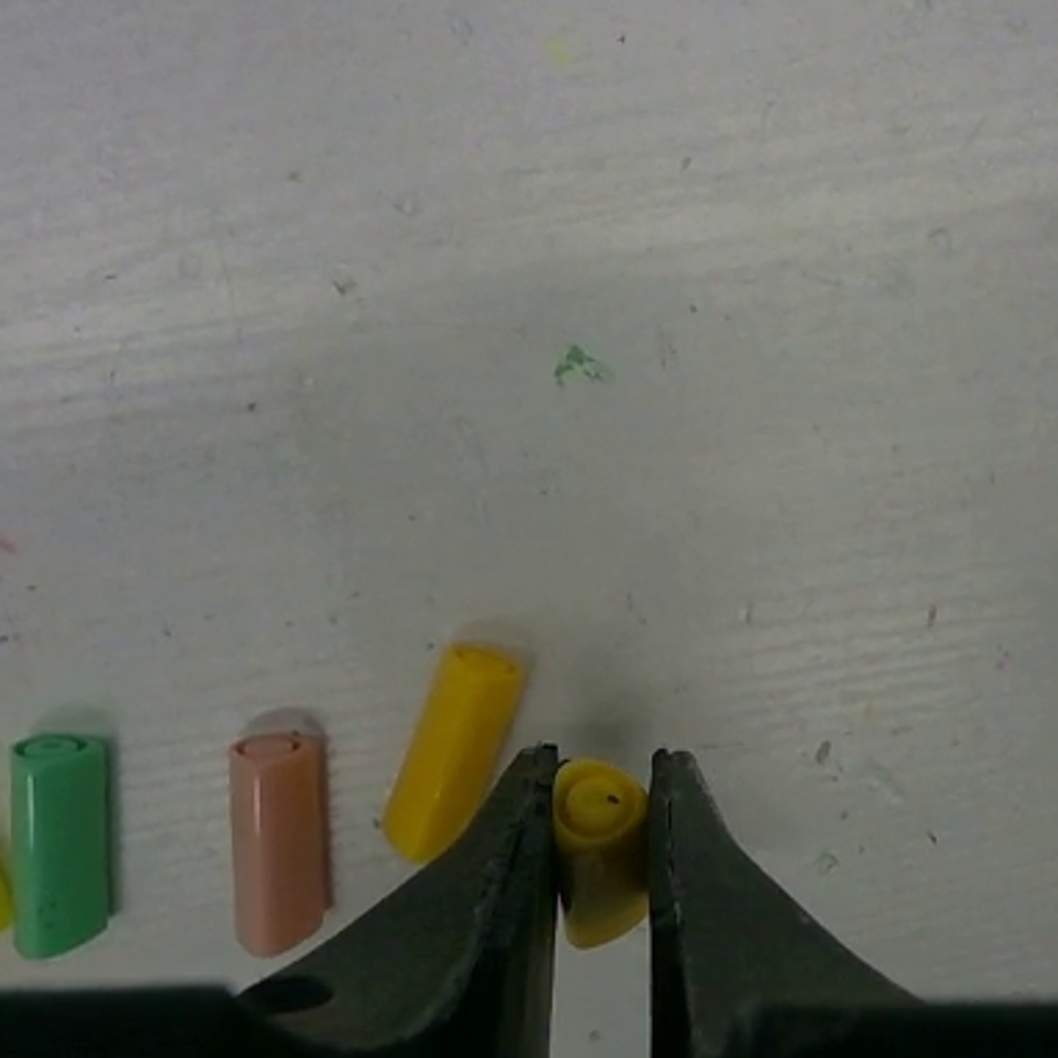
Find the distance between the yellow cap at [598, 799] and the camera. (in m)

0.130 metres

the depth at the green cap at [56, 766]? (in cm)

14.9 centimetres

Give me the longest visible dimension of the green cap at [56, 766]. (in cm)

3.2 centimetres

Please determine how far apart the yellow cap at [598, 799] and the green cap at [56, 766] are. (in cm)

7.9 centimetres

